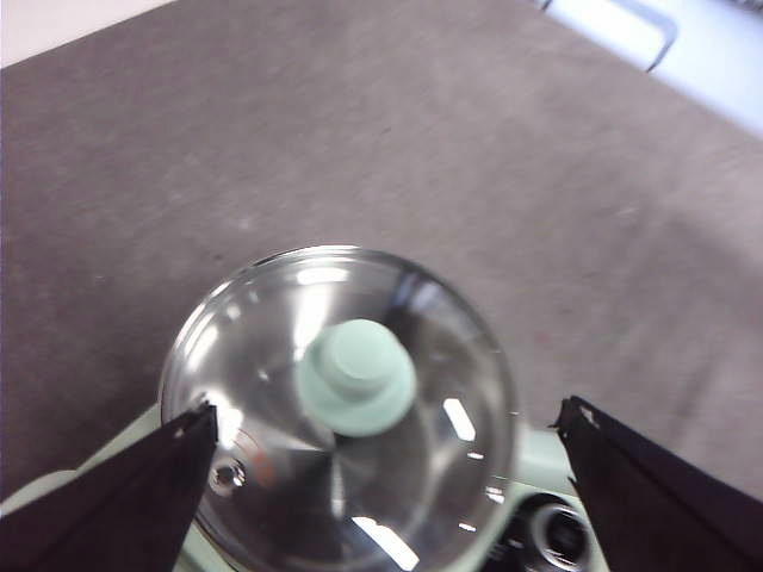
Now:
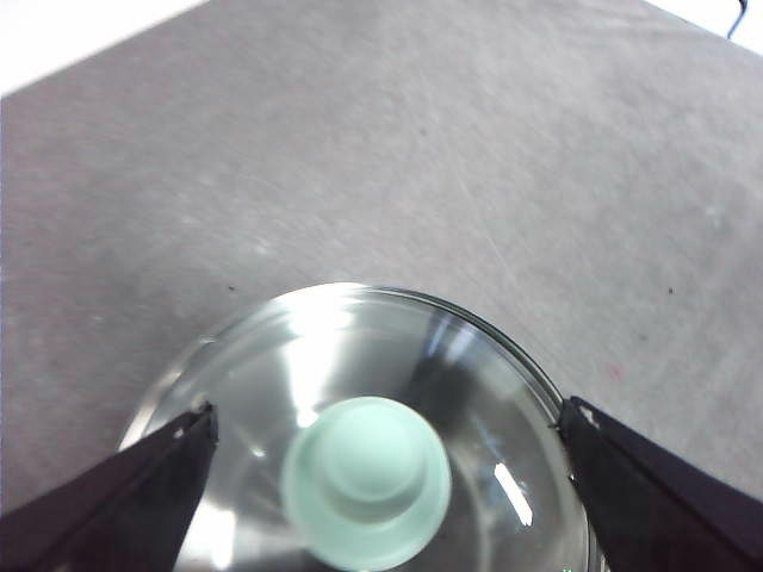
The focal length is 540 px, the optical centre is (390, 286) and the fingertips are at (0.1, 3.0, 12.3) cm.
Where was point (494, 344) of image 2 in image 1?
[452, 302]
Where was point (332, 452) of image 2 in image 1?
[336, 349]
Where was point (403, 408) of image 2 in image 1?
[384, 328]
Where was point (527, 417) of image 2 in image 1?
[475, 362]
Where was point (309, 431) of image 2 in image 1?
[316, 341]
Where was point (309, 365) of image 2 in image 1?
[304, 311]
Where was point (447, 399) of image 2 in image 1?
[410, 340]
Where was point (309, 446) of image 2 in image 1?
[317, 350]
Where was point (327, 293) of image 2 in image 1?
[320, 251]
